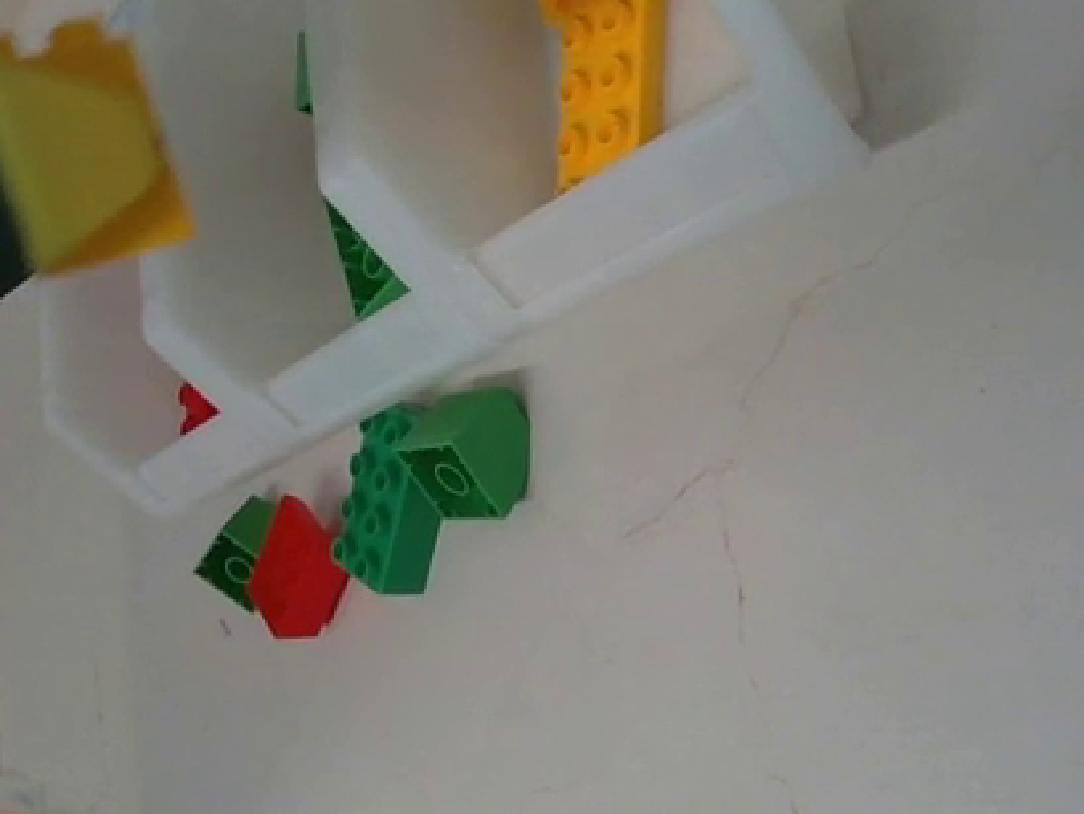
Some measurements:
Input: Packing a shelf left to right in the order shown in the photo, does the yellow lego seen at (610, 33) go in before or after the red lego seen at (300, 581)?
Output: After.
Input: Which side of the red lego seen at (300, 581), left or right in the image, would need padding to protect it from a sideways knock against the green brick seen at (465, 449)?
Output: Right.
